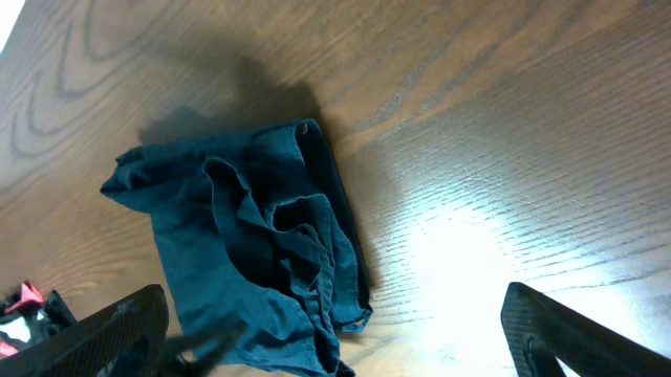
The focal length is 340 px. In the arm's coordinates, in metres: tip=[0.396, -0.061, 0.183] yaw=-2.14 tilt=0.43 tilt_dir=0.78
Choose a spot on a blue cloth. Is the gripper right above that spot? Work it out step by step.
Blue cloth: at (238, 193)
Where the gripper would land: (436, 155)
Gap right in the image ≈ -0.144 m
Gap up in the image ≈ -0.033 m
Image right, in the arm's axes = (cos(yaw), sin(yaw)) = (cos(-2.14), sin(-2.14)) = (-0.539, -0.842)
Image up, in the arm's axes = (-sin(yaw), cos(yaw)) = (0.842, -0.539)
Move = gap right * image right + gap up * image up = -0.144 * (-0.539, -0.842) + (-0.033) * (0.842, -0.539) = (0.050, 0.139) m
Target = tip + move = (0.396, -0.061) + (0.050, 0.139) = (0.446, 0.078) m
Distance to move = sqrt(0.050^2 + 0.139^2) = 0.148 m
Lined up (within 0.02 m)? 0.148 >= 0.02, so no
